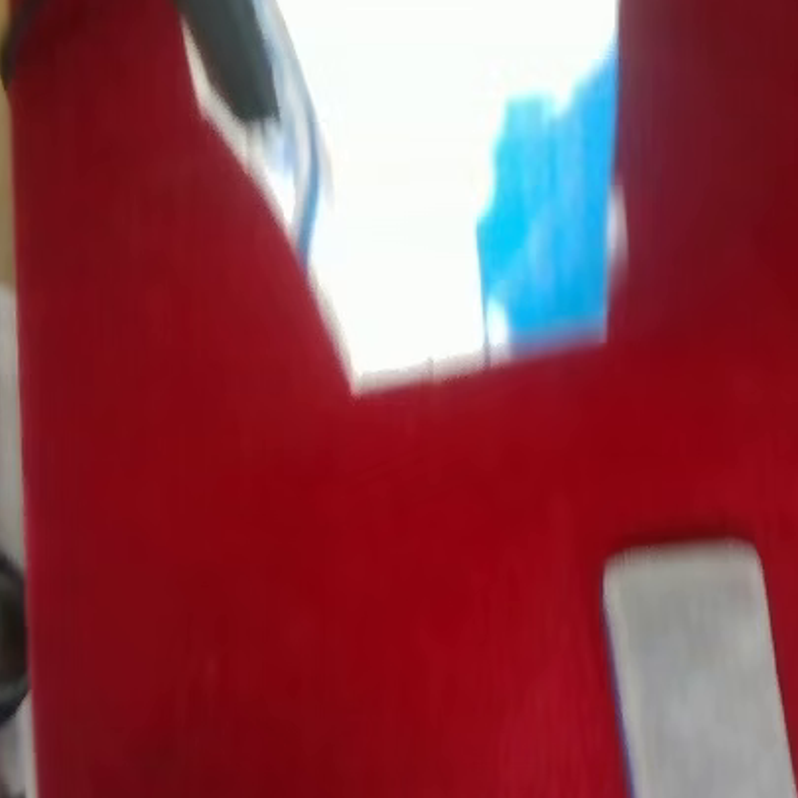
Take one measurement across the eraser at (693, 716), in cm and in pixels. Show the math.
Actual span ≈ 5.5 cm
Endpoints: (621, 727), (781, 703)
Span in the image = √((781 − 621)² + (727 − 703)²) = 162 px
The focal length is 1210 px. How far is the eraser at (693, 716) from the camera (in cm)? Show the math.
Distance = focal length × actual span ÷ span in the image = 1210 × 5.5 ÷ 162 = 41.1 cm
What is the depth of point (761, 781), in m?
0.41
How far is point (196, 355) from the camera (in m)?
0.45
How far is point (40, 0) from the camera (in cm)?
46.4
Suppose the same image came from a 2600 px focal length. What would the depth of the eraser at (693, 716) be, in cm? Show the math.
Distance = focal length × actual span ÷ span in the image = 2600 × 5.5 ÷ 162 = 88.3 cm
